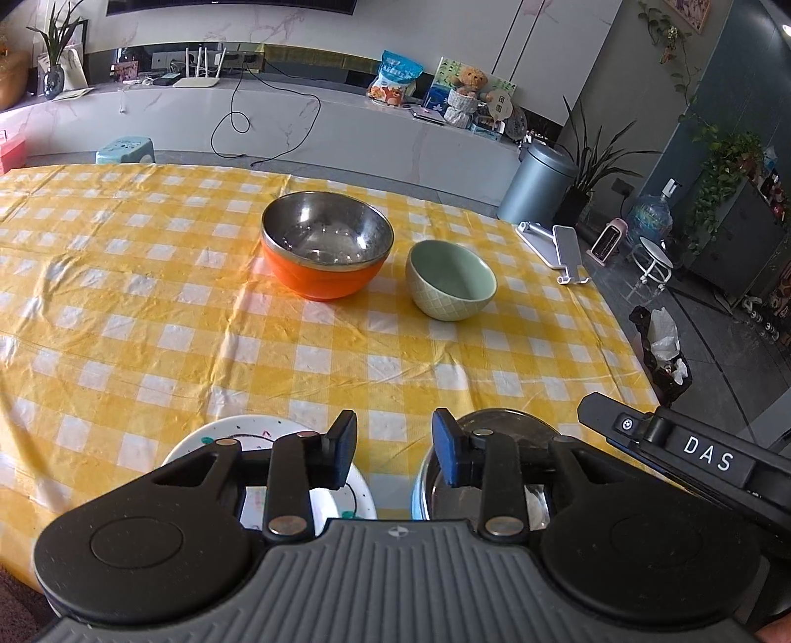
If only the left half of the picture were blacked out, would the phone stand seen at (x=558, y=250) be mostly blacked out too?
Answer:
no
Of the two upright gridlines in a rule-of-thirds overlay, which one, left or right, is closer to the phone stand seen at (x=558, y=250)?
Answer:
right
